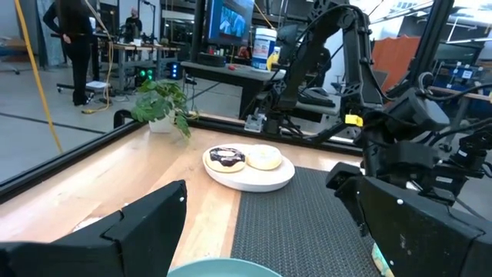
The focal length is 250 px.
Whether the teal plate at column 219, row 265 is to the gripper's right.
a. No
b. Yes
a. No
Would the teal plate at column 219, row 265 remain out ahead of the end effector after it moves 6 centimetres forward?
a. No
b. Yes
b. Yes
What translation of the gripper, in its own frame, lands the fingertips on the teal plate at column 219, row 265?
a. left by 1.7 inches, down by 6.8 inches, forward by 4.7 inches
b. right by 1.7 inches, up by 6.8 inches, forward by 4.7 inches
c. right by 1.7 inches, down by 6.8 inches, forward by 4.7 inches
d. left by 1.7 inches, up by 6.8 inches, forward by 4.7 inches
a. left by 1.7 inches, down by 6.8 inches, forward by 4.7 inches
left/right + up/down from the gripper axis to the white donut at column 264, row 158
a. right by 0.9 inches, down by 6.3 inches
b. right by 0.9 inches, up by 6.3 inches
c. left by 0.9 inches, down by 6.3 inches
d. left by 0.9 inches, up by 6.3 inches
a. right by 0.9 inches, down by 6.3 inches
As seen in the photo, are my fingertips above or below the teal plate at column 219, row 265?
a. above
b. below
a. above
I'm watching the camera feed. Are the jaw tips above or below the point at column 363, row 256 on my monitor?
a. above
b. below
a. above
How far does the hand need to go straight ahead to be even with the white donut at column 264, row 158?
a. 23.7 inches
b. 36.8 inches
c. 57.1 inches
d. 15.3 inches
d. 15.3 inches
